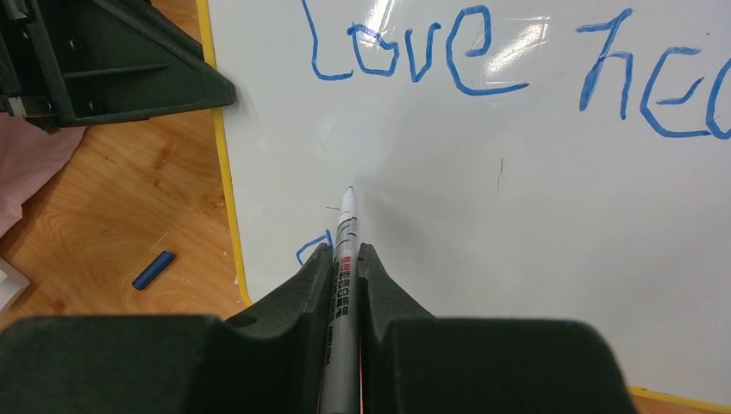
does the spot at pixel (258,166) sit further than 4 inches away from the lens Yes
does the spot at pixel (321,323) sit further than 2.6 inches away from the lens Yes
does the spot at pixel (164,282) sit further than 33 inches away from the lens No
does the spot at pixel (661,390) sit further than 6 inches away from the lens Yes
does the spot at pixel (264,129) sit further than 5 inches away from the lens Yes
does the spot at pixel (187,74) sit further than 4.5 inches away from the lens Yes
